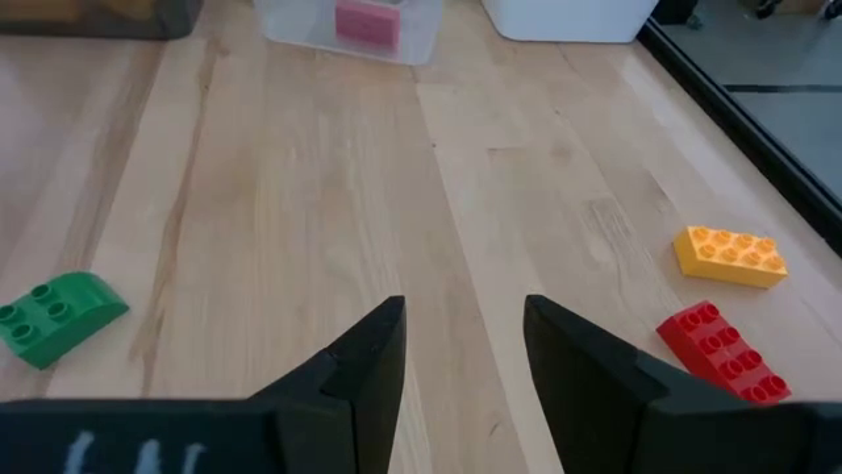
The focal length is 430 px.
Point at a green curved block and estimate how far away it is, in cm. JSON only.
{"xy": [71, 304], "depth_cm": 20.8}
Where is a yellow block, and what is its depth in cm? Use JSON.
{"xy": [724, 256], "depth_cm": 27.8}
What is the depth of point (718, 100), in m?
0.409
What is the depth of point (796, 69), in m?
2.223
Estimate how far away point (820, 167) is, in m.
1.704
